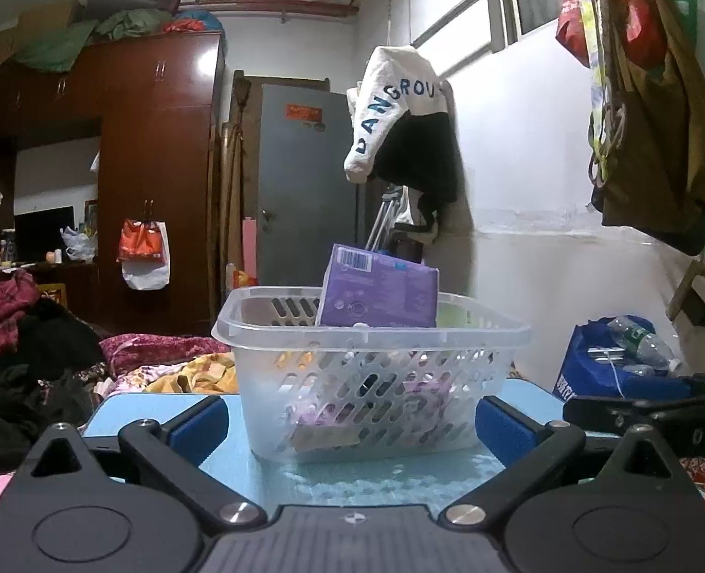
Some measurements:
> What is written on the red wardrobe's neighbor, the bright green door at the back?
The door is grey, not green; its orange sign isn't readable.
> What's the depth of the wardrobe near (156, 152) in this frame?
6.9 ft
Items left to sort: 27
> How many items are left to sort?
27 items
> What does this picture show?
It shows a gripper facing a translucent plastic basket with purple packaging inside, in a cluttered room with clothes and a large wardrobe.
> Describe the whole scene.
A cluttered room is seen from behind a dark gripper with two blue-padded fingers. A translucent plastic basket holding purple packaging sits on a light blue surface, with piles of clothes and fabric to the left. Behind it are a tall reddish-brown wardrobe, a grey door and clothes and bags hanging along a white wall.
